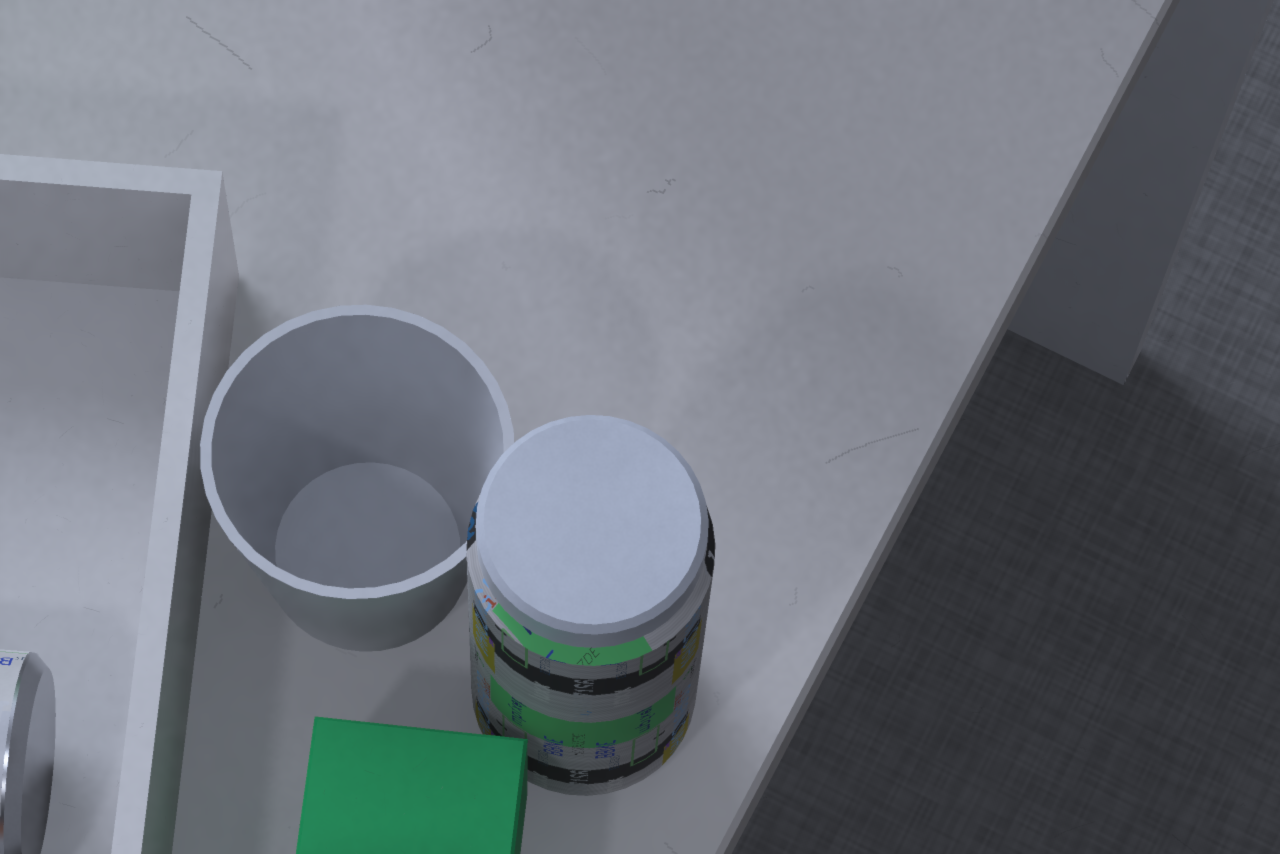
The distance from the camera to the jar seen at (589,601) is 3.4 ft.
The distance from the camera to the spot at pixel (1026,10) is 4.1 ft.
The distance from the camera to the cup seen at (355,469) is 3.9 ft.
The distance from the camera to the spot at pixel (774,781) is 6.2 ft.
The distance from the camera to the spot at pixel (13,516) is 3.9 ft.
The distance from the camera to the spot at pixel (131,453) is 3.9 ft.
